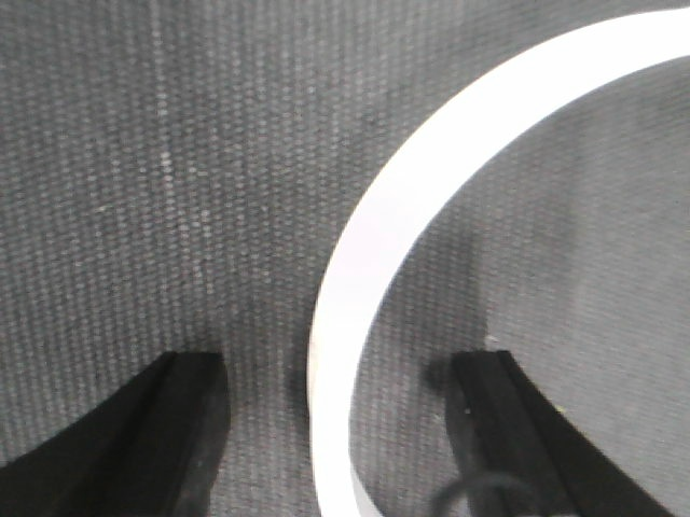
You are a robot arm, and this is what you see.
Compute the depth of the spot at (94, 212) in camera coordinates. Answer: Estimated at 11.3cm.
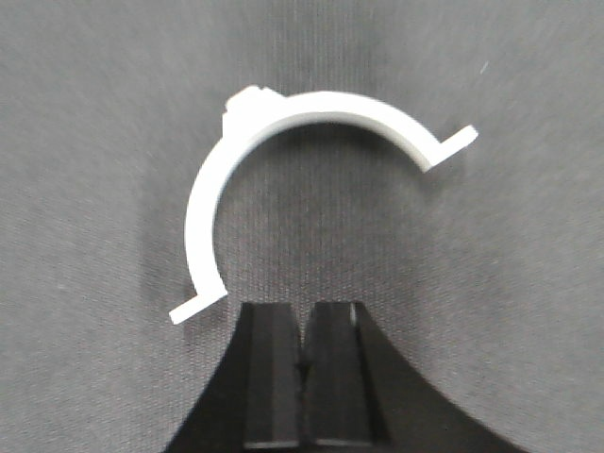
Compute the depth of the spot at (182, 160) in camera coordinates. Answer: Estimated at 22.7cm.
